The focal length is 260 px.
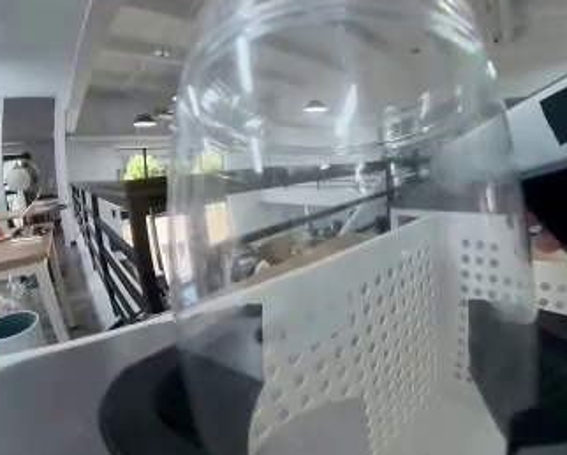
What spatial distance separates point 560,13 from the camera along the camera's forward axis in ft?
5.984

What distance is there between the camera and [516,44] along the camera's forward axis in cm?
305.8

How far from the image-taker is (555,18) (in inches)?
78.98

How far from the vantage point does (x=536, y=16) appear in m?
2.183

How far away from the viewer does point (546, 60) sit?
2.743 m

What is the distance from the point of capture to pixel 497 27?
2.778m
